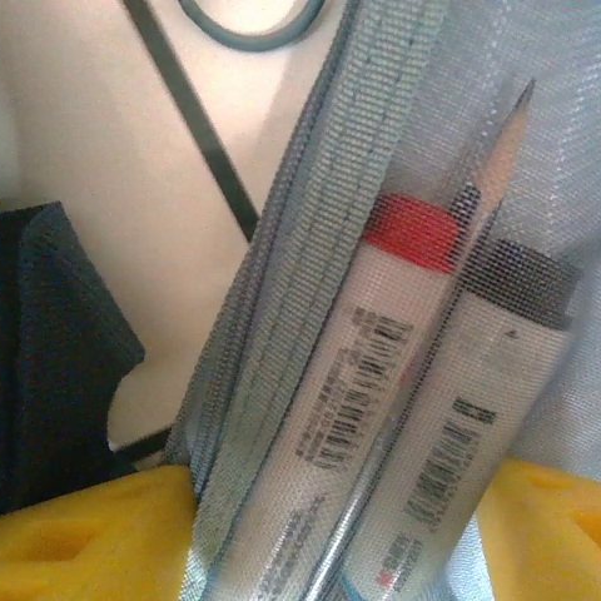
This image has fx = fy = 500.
**To place a cup beside the sharpened pencil at x=506, y=144 on the side away from the red cap at x=407, y=232, should it go left or right of the sharpened pencil at x=506, y=144 in the image?**
Right

**Which side of the sharpened pencil at x=506, y=144 do I nudge, left or right, so it ends up closer to the middle of the image?**
Right

**Suppose the red cap at x=407, y=232 and the dark grey cap at x=522, y=286 switched positions. On which side of the dark grey cap at x=522, y=286 would the red cap at x=407, y=232 then be, left or right?**
Right

